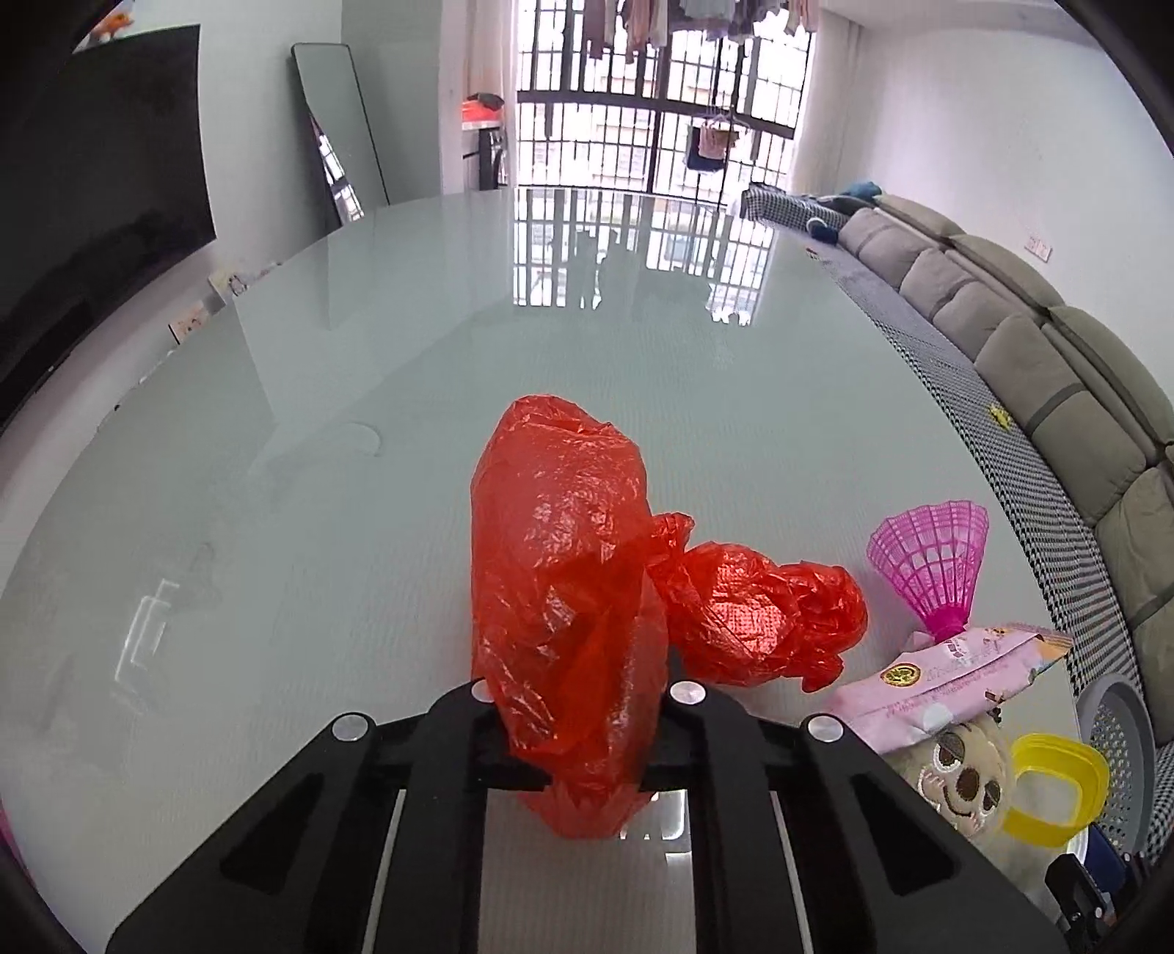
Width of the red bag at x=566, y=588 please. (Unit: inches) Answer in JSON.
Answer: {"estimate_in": 1.6}
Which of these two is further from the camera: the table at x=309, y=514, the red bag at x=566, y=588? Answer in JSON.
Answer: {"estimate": "table"}
